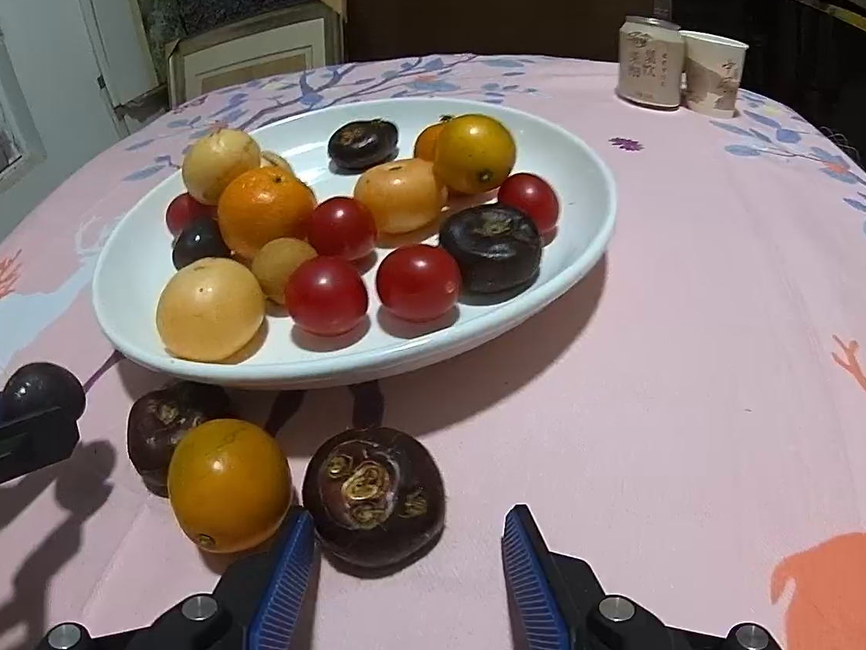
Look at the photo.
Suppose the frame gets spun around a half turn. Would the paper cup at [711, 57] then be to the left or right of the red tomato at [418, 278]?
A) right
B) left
B) left
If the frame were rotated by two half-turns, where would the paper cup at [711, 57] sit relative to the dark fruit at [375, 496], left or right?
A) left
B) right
B) right
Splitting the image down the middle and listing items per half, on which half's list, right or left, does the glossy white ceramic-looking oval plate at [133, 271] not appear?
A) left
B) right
B) right
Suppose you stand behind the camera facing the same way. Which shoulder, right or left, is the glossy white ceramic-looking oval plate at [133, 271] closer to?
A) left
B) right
A) left
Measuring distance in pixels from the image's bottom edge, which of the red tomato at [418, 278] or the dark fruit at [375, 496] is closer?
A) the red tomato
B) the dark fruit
B) the dark fruit
